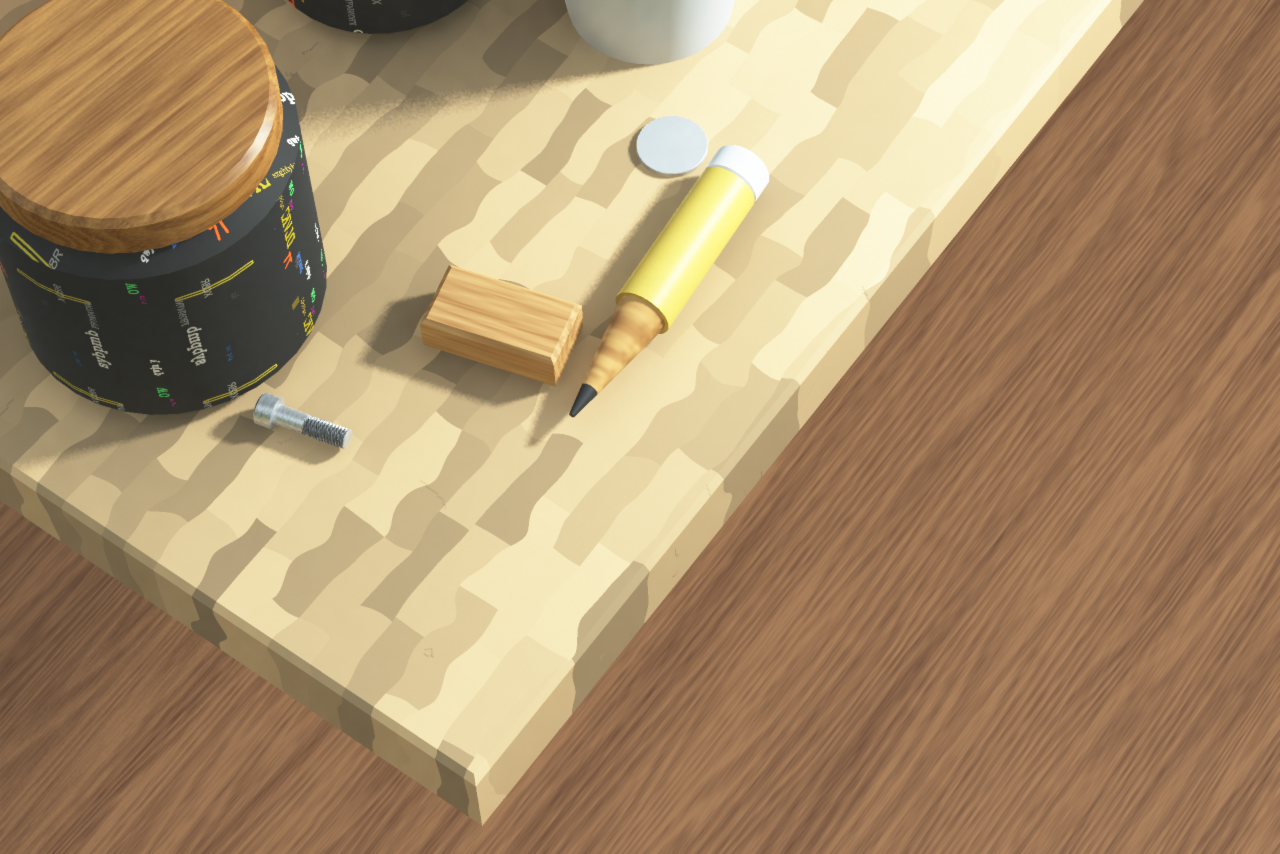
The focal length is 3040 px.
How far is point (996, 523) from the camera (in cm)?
162.7
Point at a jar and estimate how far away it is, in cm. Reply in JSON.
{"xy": [154, 202], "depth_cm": 77.7}
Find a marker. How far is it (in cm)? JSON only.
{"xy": [676, 263], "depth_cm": 85.7}
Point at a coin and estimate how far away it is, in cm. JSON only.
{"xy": [671, 146], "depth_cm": 89.6}
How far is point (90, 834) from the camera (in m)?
1.54
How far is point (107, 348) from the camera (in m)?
0.82
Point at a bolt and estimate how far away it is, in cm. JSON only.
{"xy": [298, 421], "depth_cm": 84.4}
